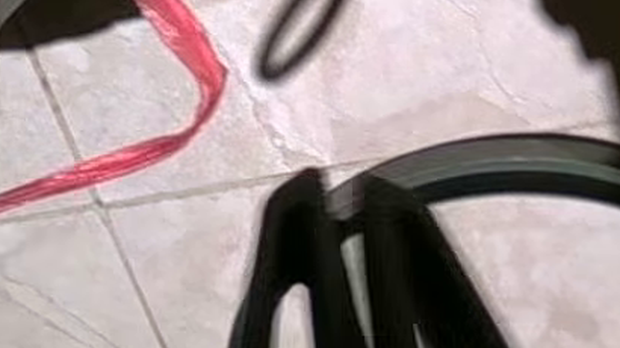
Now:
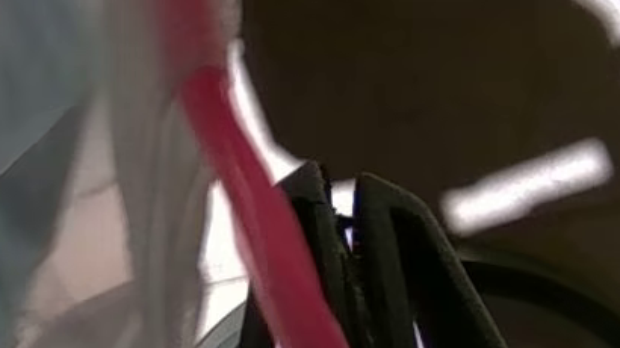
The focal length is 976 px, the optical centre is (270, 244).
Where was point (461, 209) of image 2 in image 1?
[569, 101]
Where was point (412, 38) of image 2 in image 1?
out of view
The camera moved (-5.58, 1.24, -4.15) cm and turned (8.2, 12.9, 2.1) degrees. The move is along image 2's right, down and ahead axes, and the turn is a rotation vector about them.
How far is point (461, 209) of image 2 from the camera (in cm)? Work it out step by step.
Same point in image 1: (569, 101)
Lens distortion: small
Corrected for the turn = (569, 101) rotated by (-8.2, -12.9, -2.1) degrees = (336, 239)
Shift in x = 336 - 461 = -125 px
Pixels from centre = 336 - 270 = 66 px
Depth = (focal length * move right - pixels from centre * move ahead) / shift = (976 * (-5.58) - 66 * (-4.15)) / (-125) = (-5446.08 - (-273.9)) / (-125) = -5172.18 / (-125) = 41.4 cm
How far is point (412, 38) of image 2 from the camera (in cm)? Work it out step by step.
Same point in image 1: out of view, so can't triangulate
Estimated depth: about 38.2 cm
